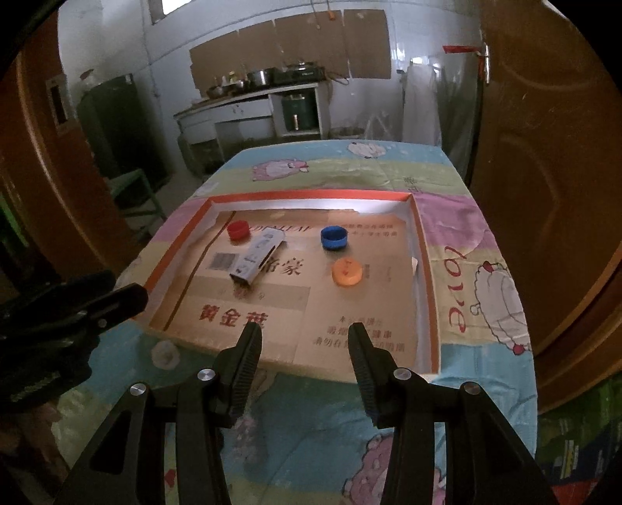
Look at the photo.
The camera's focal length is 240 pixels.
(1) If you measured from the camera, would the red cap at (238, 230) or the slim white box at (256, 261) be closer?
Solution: The slim white box.
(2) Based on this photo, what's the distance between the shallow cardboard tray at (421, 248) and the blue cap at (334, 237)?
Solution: 9.6 cm.
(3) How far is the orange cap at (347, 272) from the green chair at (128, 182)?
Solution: 159.5 cm.
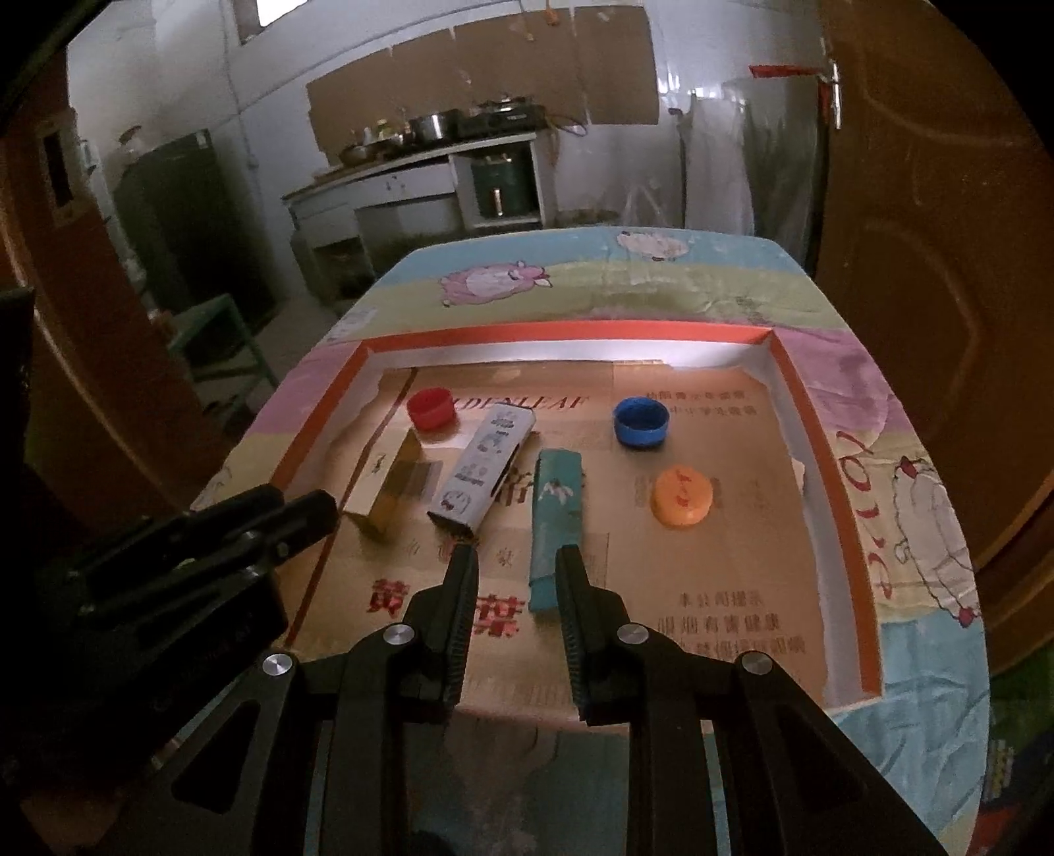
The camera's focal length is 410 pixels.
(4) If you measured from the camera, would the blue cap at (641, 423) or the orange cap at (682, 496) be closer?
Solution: The orange cap.
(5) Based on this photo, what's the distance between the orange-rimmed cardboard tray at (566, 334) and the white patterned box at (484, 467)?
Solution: 11.4 cm.
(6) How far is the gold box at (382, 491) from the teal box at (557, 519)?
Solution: 9.1 cm.
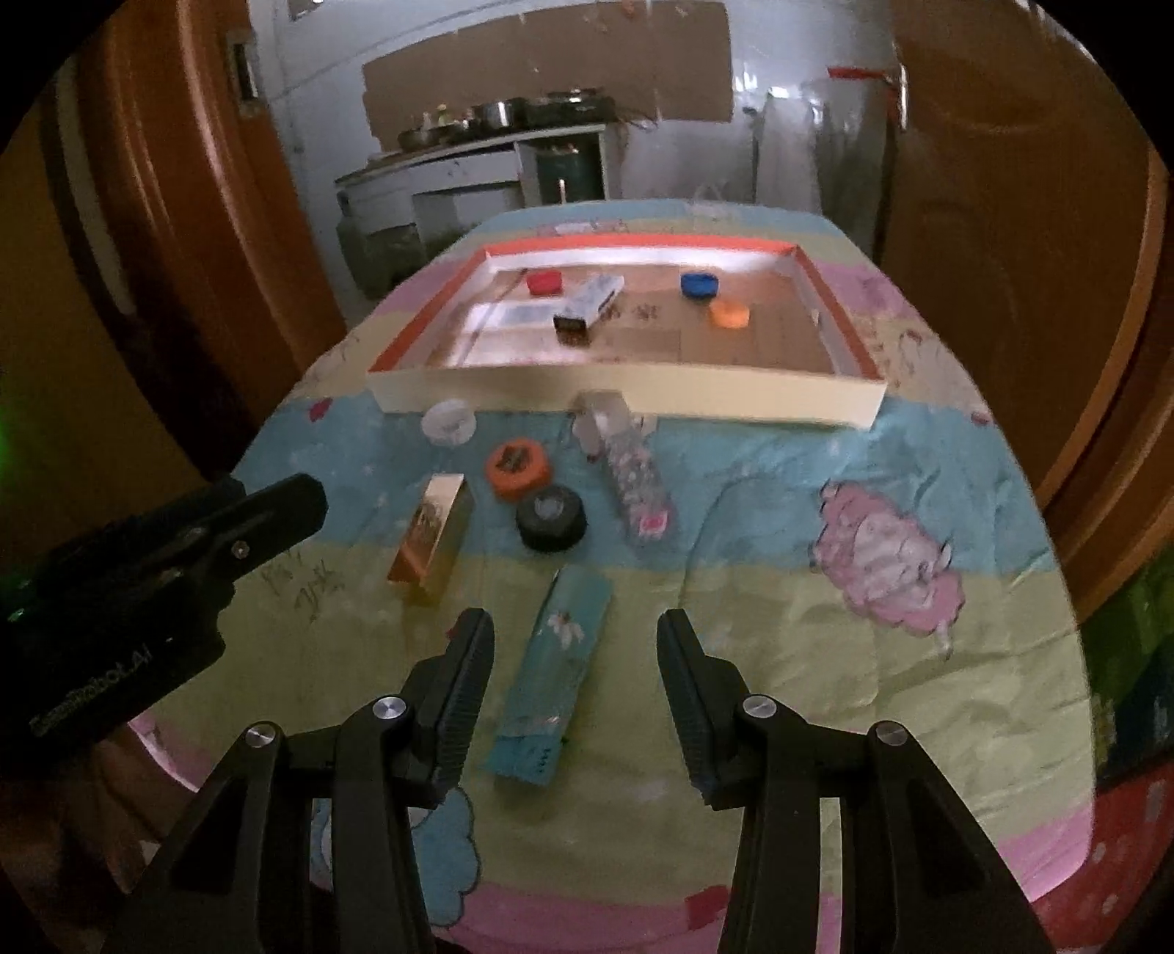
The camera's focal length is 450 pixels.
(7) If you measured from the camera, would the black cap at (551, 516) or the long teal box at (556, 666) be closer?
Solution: The long teal box.
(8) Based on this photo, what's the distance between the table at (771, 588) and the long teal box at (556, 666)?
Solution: 8.8 cm.
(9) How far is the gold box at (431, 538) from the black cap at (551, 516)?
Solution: 5.1 cm.
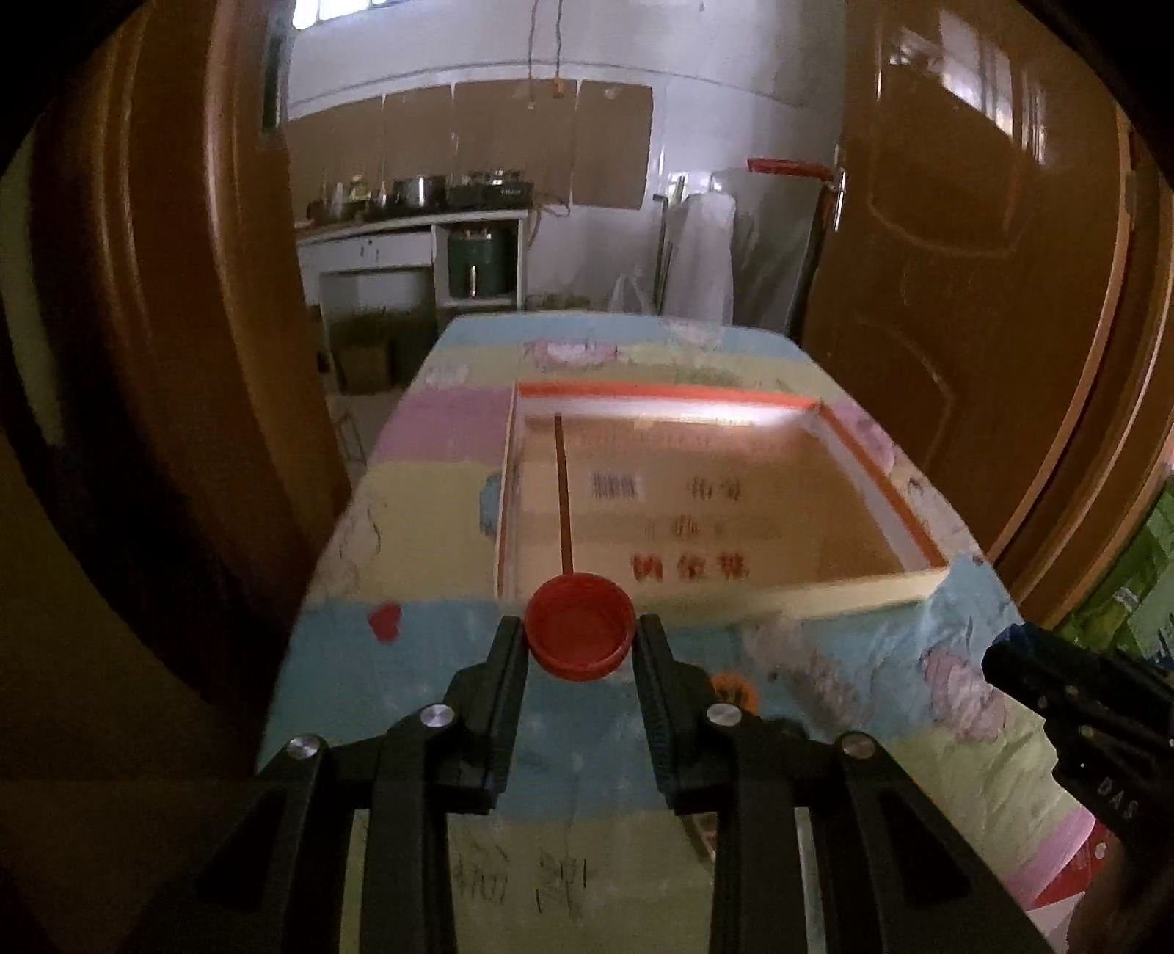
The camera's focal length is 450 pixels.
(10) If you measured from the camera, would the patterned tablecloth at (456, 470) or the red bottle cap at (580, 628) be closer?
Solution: The red bottle cap.
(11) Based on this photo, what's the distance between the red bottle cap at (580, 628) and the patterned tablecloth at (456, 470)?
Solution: 23.7 cm.
